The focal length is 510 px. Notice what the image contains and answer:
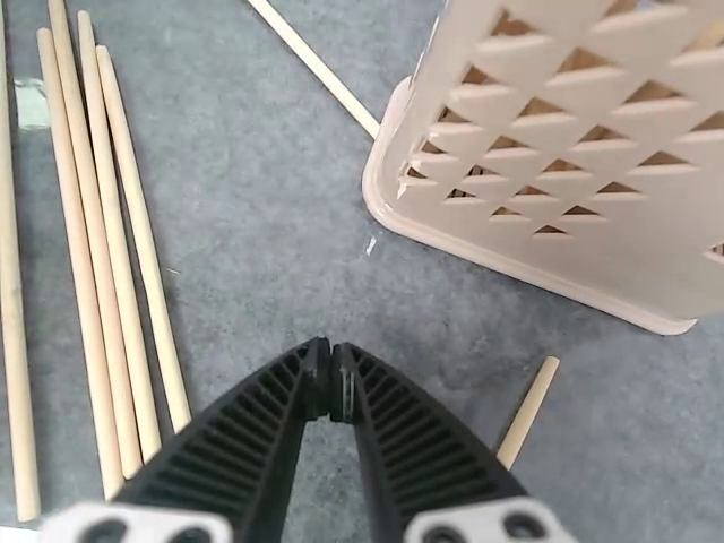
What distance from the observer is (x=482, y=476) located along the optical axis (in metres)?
0.084

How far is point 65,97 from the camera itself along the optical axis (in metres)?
0.189

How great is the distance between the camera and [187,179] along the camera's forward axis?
0.190 m

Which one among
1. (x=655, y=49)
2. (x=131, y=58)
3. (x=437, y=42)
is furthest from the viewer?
(x=131, y=58)

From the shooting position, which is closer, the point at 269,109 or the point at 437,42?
the point at 437,42

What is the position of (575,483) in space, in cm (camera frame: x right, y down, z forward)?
(7.4, 7.4, 17.7)

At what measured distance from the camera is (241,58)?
0.209m

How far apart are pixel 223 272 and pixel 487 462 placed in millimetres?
121

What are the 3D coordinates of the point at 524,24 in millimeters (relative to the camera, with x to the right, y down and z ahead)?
(31, -45, 96)

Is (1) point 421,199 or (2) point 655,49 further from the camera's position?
(1) point 421,199

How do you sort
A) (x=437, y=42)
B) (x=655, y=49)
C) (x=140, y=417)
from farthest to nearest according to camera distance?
(x=140, y=417) → (x=437, y=42) → (x=655, y=49)

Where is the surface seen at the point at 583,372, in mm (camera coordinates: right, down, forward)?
(82, 38, 189)

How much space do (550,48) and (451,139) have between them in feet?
0.120

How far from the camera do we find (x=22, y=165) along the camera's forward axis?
18.0 centimetres

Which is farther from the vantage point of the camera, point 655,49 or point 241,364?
point 241,364

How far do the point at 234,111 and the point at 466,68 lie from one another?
0.384 ft

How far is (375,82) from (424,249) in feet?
0.246

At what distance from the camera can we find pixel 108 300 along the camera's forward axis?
0.167 metres

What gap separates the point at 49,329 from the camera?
0.166 meters

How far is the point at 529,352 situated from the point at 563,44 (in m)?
0.120

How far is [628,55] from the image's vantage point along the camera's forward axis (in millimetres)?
94

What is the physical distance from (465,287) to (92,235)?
131 millimetres

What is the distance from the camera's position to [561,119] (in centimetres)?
11.3
